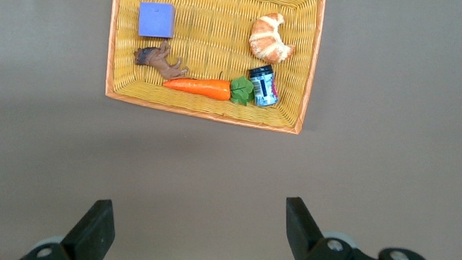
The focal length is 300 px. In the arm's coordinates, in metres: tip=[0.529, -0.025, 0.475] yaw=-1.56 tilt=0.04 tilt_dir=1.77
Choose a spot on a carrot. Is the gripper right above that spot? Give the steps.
Carrot: at (213, 88)
Going straight down, the gripper lands at: (222, 97)
Gap right in the image: about -0.020 m
Gap up in the image: about 0.019 m
Image right, in the arm's axes = (cos(yaw), sin(yaw)) = (cos(-1.56), sin(-1.56)) = (0.011, -1.000)
Image up, in the arm's axes = (-sin(yaw), cos(yaw)) = (1.000, 0.011)
Move = gap right * image right + gap up * image up = -0.020 * (0.011, -1.000) + 0.019 * (1.000, 0.011) = (0.019, 0.020) m
New position = tip + move = (0.529, -0.025) + (0.019, 0.020) = (0.548, -0.005) m
Length of the move = sqrt(0.019^2 + 0.020^2) = 0.028 m
Lined up (within 0.02 m)? 0.028 >= 0.02, so no
